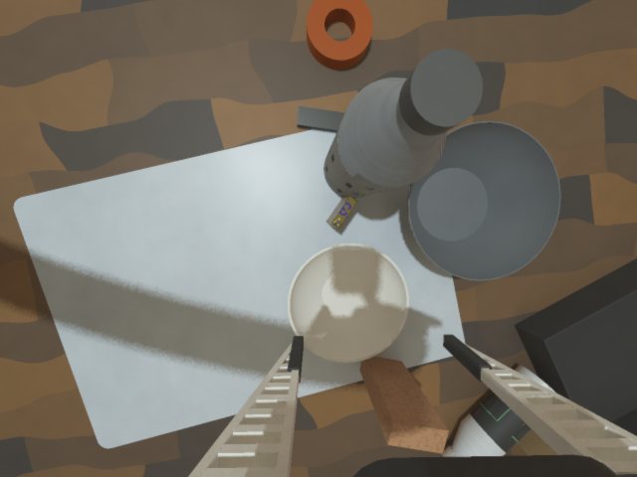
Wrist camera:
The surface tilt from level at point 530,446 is 90°.
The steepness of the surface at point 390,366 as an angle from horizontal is 90°.
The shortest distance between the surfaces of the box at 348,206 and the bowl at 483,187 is 1.8 inches.
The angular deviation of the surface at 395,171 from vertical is 26°.
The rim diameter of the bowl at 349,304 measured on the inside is 4.9 inches.
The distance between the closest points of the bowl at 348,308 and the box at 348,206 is 0.7 inches.
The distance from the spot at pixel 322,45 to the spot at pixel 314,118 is 2.8 inches.
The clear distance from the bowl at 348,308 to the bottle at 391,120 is 1.9 inches.
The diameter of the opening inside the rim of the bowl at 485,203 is 5.9 inches.
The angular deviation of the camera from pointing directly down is 6°.
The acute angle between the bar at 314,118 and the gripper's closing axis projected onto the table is 7°.
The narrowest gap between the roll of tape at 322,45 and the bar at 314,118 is 1.9 inches.
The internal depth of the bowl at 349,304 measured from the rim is 1.5 inches.
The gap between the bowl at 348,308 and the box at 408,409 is 0.6 inches.
